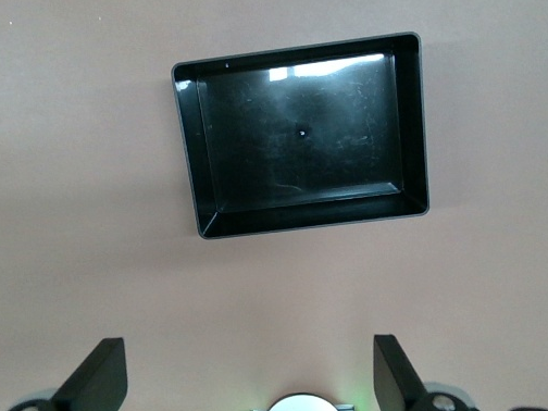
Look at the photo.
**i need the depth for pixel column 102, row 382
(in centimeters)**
13.2 cm.

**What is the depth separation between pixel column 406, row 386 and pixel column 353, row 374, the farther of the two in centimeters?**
63.6 cm.

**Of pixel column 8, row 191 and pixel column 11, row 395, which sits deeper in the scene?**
Pixel column 11, row 395.

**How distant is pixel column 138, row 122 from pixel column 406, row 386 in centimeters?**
62.1 cm.

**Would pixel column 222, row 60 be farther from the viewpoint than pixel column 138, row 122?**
No.

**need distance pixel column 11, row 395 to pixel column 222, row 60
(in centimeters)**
73.8 cm.

